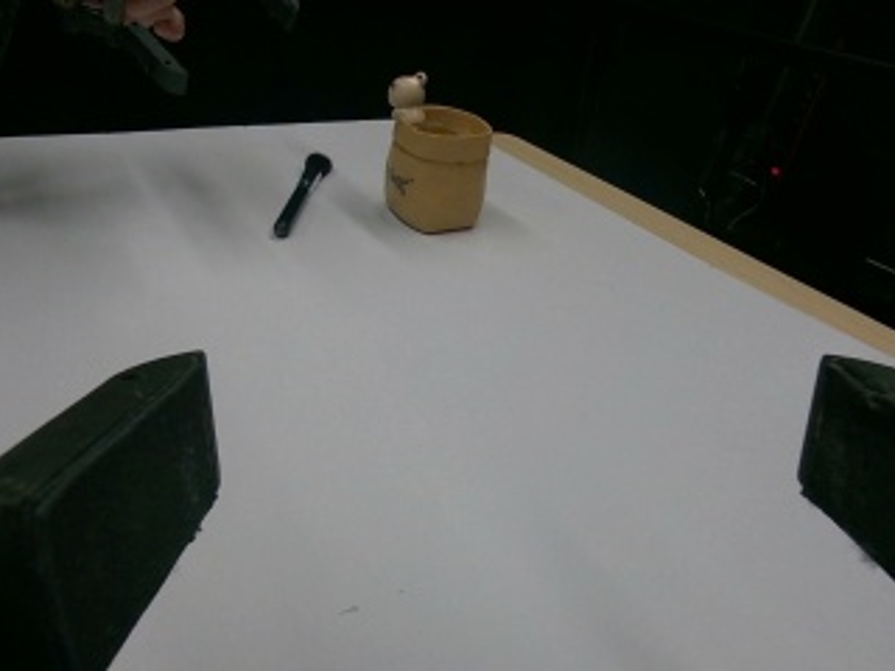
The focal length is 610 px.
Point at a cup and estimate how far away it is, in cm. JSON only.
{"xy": [437, 160], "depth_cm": 43.4}
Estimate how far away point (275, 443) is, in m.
0.27
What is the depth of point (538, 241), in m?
0.48
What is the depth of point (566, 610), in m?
0.22
